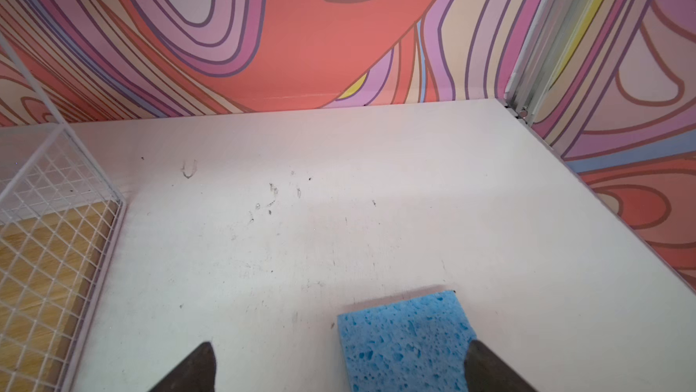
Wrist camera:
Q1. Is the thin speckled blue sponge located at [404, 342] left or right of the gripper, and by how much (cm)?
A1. right 4.0 cm

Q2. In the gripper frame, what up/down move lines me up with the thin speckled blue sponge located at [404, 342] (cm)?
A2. down 4.4 cm

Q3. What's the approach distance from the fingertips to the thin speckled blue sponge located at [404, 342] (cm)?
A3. 3.8 cm

